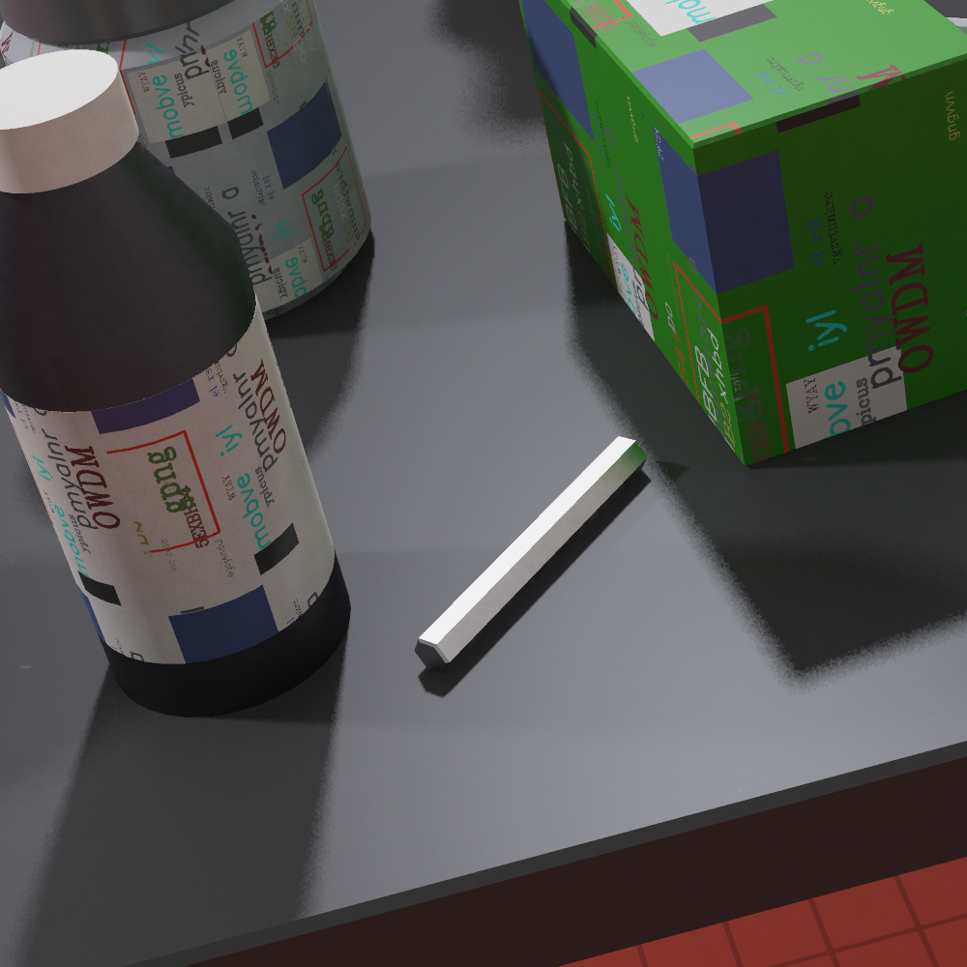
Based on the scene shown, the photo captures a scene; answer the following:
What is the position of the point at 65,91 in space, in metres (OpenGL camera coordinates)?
(-0.075, 0.070, -0.394)

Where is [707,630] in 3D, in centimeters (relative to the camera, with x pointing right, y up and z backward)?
(4.5, -3.0, -44.3)

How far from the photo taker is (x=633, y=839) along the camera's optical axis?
0.403 metres

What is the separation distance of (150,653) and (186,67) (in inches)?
6.20

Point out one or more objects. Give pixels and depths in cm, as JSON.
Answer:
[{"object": "bottle", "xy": [154, 406], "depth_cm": 40.8}]

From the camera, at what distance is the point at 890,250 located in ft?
1.519

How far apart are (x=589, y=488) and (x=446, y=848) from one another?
99mm

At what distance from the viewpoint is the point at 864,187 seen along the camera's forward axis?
1.485 ft

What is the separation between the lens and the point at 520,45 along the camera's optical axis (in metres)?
0.678

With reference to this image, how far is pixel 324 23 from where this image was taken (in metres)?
0.722

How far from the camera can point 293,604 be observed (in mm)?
447

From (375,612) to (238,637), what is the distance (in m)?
0.038

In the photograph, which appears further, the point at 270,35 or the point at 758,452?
the point at 270,35

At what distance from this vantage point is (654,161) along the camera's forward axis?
18.50 inches

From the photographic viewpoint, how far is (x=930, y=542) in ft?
1.478

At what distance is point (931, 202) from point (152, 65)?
0.190m

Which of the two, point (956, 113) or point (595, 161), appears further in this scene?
point (595, 161)

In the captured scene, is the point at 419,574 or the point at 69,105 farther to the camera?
the point at 419,574
